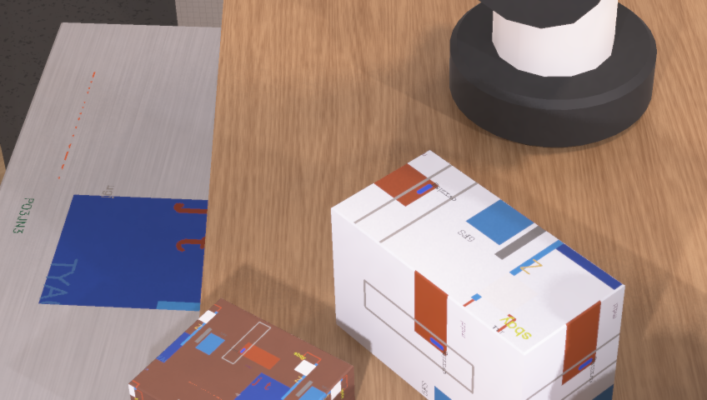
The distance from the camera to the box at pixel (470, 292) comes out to seventy-six centimetres.
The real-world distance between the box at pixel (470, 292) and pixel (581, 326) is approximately five centimetres.
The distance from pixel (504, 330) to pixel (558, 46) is twenty-five centimetres.
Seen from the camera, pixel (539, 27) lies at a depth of ninety-two centimetres.
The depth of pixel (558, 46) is ninety-four centimetres.
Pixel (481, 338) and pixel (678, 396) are twelve centimetres apart.
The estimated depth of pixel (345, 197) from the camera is ninety-four centimetres.
